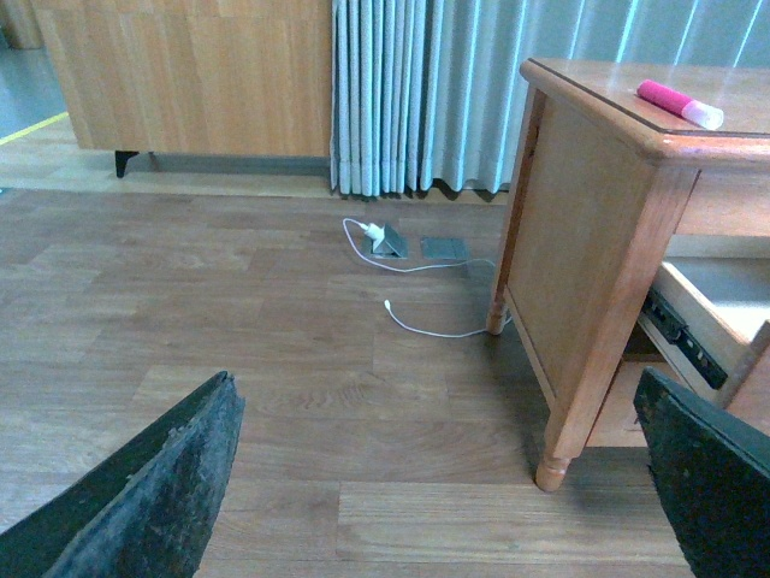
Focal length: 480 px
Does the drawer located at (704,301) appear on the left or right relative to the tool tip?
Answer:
Right
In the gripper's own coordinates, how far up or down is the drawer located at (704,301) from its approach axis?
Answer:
Down by 147 millimetres
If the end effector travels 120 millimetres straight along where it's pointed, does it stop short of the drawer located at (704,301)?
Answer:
Yes
